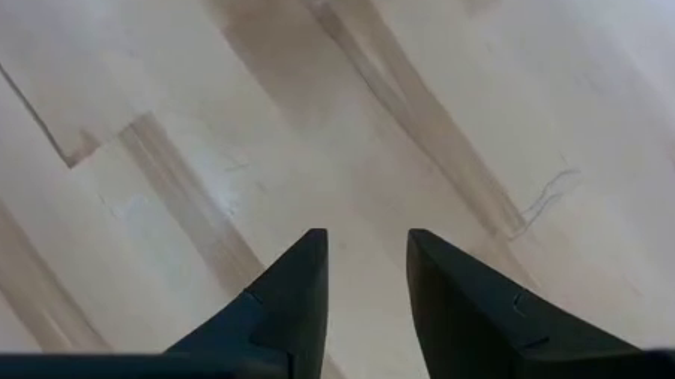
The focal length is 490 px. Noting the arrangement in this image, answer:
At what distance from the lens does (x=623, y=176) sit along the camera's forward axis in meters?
0.204

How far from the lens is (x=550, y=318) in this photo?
0.226 feet

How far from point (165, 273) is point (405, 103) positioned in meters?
0.125

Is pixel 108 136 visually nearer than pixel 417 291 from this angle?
No

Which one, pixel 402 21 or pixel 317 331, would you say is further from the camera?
pixel 402 21

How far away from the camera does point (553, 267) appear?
0.206 metres

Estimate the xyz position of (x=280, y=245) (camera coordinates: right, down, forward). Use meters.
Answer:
(-0.024, 0.023, 0.207)

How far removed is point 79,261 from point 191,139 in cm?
7.1

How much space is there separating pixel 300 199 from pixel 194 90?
65 mm

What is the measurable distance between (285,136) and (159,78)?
0.197 feet

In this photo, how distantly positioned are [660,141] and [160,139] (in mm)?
211

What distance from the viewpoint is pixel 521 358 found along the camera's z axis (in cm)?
6.1

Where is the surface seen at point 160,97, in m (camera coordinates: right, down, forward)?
(-0.076, -0.039, 0.206)

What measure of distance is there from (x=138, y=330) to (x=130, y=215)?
0.049m

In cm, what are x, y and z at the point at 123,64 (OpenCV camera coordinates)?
(-9.2, -5.4, 20.6)

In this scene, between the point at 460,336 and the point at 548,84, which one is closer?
the point at 460,336

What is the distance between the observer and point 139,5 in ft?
0.674

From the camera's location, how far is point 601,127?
0.204 metres

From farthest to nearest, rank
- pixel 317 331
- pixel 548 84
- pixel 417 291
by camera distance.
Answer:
pixel 548 84
pixel 417 291
pixel 317 331

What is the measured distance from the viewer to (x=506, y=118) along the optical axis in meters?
0.205

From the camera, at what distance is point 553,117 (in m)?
0.204

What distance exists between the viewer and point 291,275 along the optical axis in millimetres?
80

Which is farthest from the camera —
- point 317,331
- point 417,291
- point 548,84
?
point 548,84
